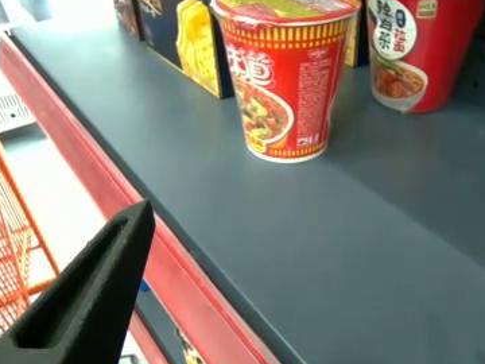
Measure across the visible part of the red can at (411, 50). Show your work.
Actual size ≈ 8.3 cm
Edges: (369, 50), (466, 50)
Size in pixels = 466 - 369 = 97 px
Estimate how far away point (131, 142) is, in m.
0.365
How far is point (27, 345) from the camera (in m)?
0.078
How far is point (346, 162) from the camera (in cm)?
34.3
